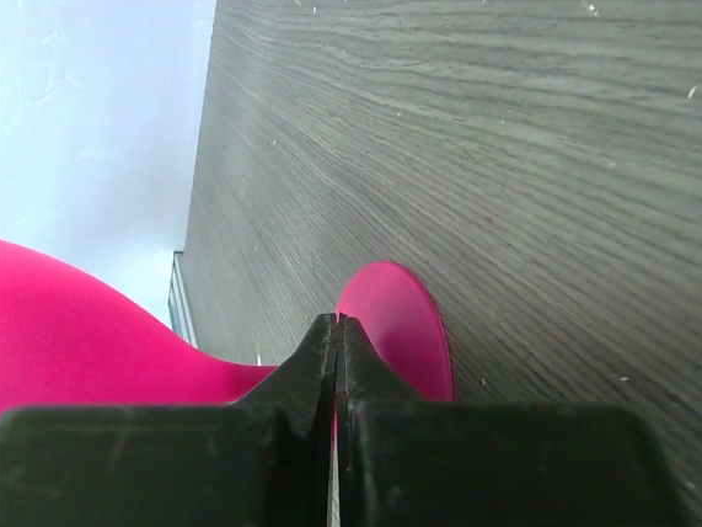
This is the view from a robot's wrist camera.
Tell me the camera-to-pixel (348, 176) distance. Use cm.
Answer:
It's about 18.7 cm away.
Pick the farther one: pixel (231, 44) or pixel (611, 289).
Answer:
Pixel (231, 44) sits farther back.
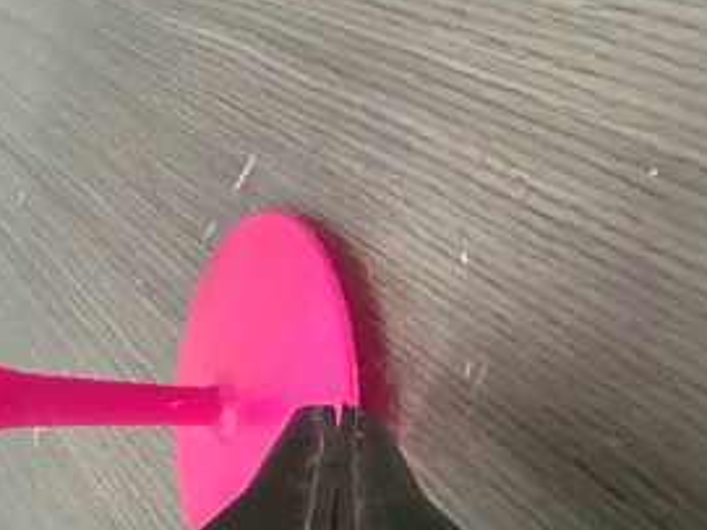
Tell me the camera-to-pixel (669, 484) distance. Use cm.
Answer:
It's about 12.5 cm away.
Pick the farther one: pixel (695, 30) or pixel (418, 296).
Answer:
Pixel (418, 296) sits farther back.
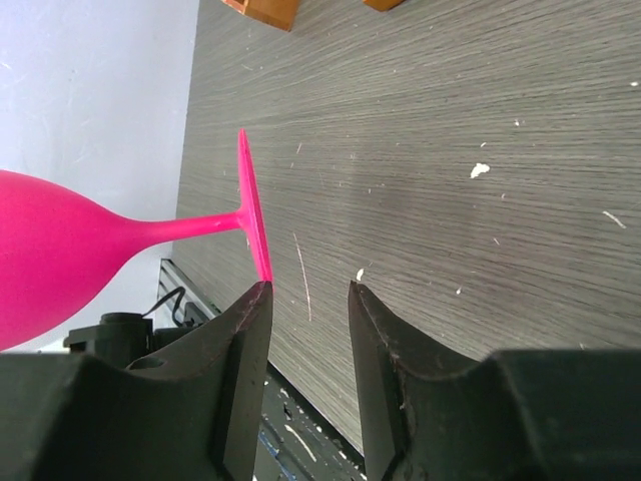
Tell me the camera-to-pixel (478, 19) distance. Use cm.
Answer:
It's about 20.2 cm away.
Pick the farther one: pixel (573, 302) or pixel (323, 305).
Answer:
Pixel (323, 305) sits farther back.
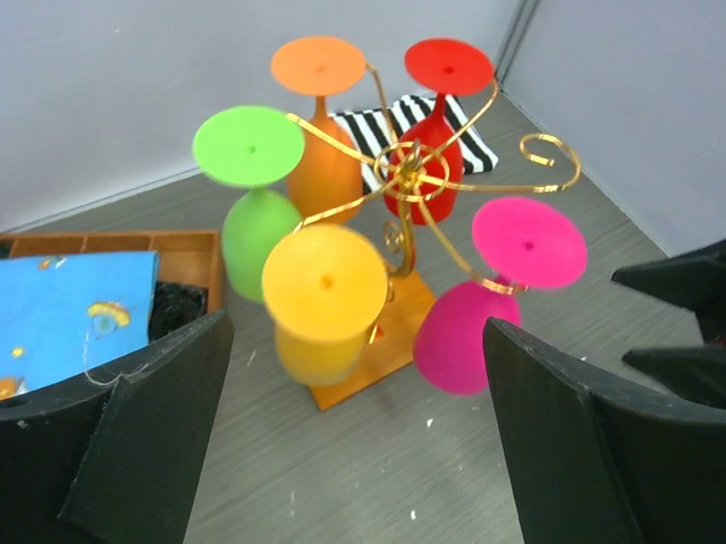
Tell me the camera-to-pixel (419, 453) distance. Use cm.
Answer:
It's about 53.7 cm away.
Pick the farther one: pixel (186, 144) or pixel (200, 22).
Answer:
Pixel (186, 144) sits farther back.
